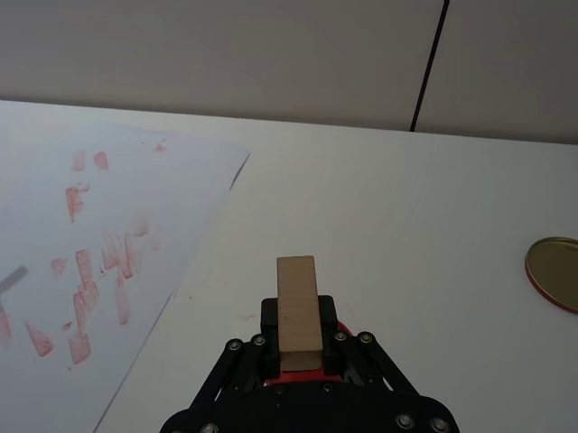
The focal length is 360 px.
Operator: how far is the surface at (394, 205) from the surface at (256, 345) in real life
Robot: I get 22.5 cm.
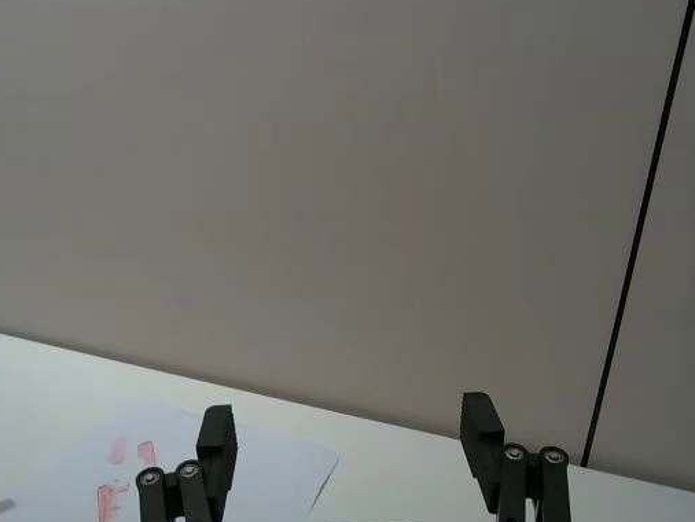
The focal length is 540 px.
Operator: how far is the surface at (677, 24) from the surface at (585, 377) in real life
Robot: I get 26.6 cm.
